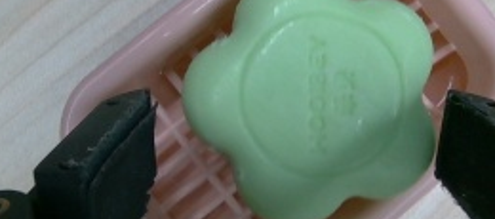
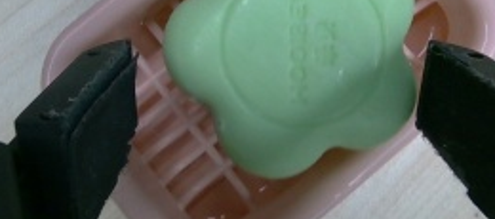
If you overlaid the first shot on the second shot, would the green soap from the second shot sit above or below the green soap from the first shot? above
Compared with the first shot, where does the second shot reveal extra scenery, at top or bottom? bottom
